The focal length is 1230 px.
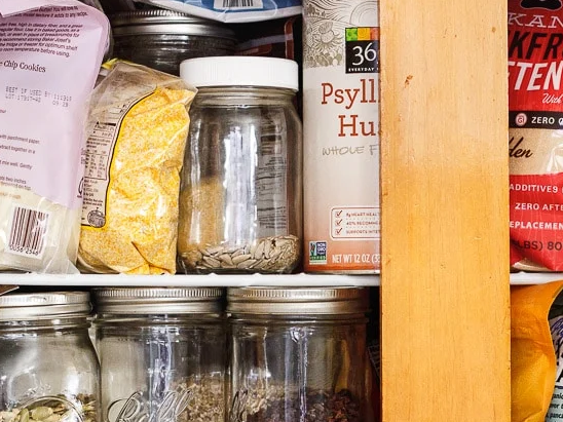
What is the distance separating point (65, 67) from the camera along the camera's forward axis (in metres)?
1.05

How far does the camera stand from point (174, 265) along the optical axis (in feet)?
3.43

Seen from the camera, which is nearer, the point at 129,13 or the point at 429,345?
the point at 429,345

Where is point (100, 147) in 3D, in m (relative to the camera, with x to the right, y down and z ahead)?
(-0.15, -0.05, 1.05)

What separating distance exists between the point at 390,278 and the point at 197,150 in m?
0.22

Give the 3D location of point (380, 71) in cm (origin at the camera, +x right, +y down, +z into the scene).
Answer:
(8, -11, 97)

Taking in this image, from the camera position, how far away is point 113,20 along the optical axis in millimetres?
1146

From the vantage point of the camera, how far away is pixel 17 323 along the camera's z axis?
3.46 ft

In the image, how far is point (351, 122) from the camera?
3.36 ft

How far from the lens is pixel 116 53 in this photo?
1.15m

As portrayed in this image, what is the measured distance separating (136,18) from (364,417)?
41 centimetres

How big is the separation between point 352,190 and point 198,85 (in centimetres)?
16

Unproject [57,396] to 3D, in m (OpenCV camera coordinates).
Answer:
(-0.18, 0.15, 1.04)

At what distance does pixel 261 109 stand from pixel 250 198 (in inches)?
3.1

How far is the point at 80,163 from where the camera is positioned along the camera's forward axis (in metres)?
1.05

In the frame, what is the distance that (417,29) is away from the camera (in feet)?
3.18

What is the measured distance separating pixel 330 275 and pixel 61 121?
251mm

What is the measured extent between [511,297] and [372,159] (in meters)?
0.17

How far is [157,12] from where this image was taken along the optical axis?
1.12 metres
